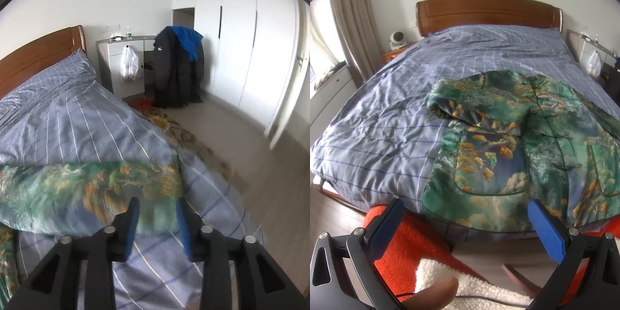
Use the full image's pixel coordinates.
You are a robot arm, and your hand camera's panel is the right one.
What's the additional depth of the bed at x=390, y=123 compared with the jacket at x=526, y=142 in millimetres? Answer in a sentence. It's 129 millimeters deeper.
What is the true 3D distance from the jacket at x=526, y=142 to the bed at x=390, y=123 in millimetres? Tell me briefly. Straight line: 405 millimeters.
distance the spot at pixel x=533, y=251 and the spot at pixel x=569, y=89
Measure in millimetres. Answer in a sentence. I get 795 millimeters.
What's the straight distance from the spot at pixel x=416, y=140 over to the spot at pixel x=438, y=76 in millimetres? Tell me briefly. Somewhere around 372 millimeters.
